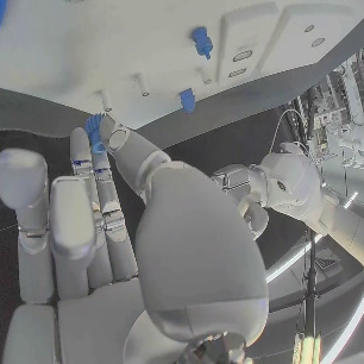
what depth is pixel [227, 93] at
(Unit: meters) Maybe 0.297 m.
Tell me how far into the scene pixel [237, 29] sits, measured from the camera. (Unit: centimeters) Close to 11.7 cm.
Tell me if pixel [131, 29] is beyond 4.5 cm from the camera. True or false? true
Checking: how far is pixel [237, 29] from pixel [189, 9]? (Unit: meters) I get 0.050 m.
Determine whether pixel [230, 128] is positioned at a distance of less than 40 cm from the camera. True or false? false
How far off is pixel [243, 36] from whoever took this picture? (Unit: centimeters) Somewhere near 12.8 cm.
